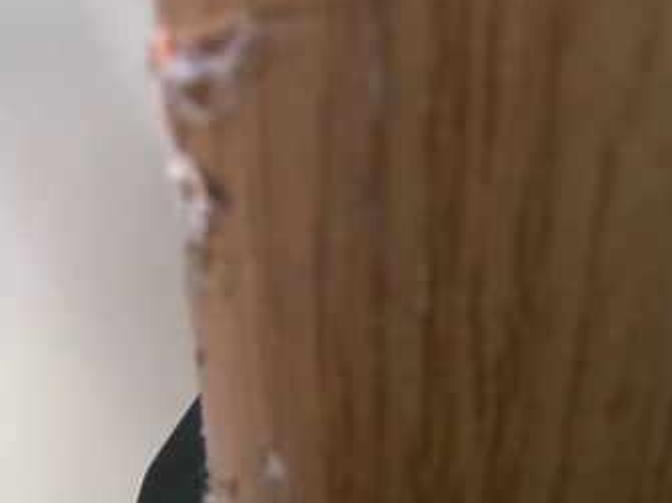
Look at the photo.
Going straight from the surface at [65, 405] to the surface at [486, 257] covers 7 inches.
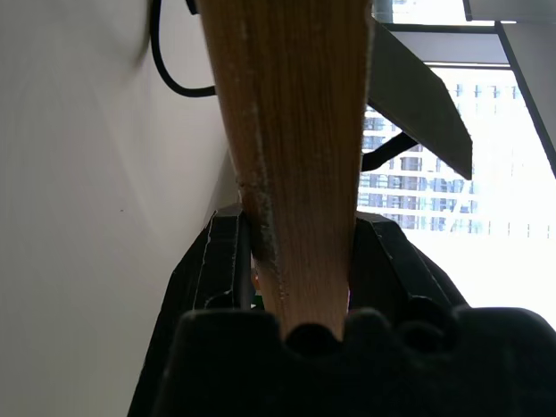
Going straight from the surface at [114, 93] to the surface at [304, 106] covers 7 inches.
